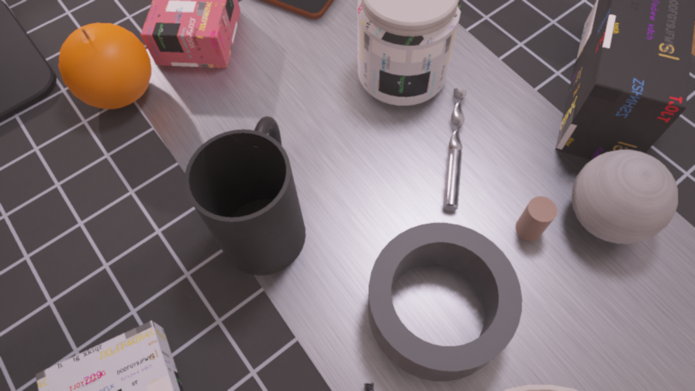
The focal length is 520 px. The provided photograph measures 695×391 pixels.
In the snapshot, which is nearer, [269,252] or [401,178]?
[269,252]

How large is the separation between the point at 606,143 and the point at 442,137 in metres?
0.139

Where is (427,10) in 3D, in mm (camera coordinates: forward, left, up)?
(415, -64, 148)

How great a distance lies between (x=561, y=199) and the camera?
452mm

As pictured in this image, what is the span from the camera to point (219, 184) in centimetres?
40.2

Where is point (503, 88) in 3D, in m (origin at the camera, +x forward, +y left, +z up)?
(0.510, -0.153, 0.106)

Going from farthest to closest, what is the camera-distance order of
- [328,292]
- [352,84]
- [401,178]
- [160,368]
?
[352,84] > [401,178] > [328,292] > [160,368]

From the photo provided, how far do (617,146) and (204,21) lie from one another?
0.395 metres

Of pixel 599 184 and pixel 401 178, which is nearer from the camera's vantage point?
pixel 599 184

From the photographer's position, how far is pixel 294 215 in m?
0.381

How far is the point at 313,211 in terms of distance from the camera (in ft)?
1.485

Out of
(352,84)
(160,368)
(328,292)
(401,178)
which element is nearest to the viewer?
(160,368)

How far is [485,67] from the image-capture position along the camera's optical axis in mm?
522

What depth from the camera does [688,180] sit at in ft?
1.506

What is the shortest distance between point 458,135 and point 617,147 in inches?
5.24

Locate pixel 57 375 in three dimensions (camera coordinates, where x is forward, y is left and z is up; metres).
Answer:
(0.369, 0.206, -0.128)

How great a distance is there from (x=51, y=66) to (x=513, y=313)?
50.7 centimetres

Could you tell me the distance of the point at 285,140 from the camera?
19.19 inches

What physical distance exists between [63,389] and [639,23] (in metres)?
0.520

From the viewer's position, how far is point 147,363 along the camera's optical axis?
1.217 feet

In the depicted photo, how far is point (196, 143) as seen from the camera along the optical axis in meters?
0.489

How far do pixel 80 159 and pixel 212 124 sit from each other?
0.126 m

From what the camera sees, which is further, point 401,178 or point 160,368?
point 401,178
